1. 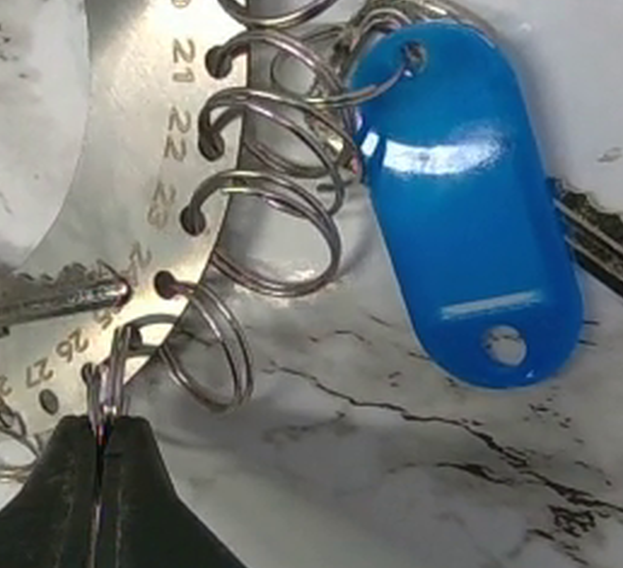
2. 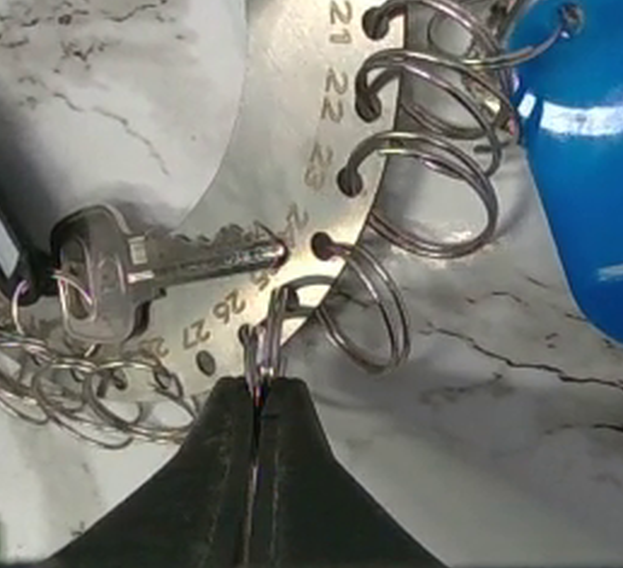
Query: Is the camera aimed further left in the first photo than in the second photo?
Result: no
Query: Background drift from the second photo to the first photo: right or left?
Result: left
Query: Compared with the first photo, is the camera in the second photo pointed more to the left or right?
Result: left
